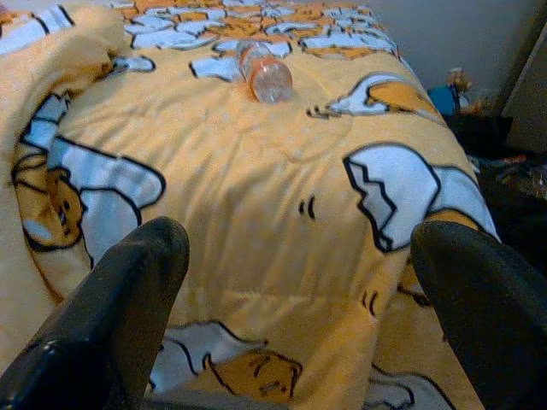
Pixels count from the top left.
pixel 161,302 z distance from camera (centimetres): 8
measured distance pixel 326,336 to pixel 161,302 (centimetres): 37
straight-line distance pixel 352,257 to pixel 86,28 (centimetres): 49
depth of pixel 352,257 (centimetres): 37
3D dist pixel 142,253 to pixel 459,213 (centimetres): 36
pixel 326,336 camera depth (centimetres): 41
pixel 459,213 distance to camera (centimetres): 36
